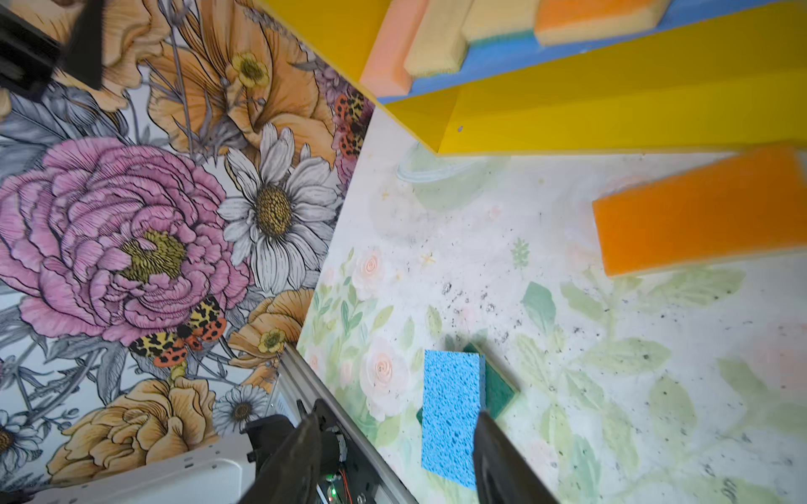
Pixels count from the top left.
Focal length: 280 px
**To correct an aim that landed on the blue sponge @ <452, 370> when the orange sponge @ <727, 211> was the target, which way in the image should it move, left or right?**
right

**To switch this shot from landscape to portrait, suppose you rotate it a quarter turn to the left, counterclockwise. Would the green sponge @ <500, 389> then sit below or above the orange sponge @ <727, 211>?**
below

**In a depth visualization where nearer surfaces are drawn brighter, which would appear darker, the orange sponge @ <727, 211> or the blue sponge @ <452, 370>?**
the blue sponge

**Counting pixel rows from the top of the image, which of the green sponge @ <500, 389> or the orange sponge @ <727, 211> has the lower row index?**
the orange sponge

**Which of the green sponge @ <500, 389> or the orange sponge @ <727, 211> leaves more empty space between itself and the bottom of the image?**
the orange sponge

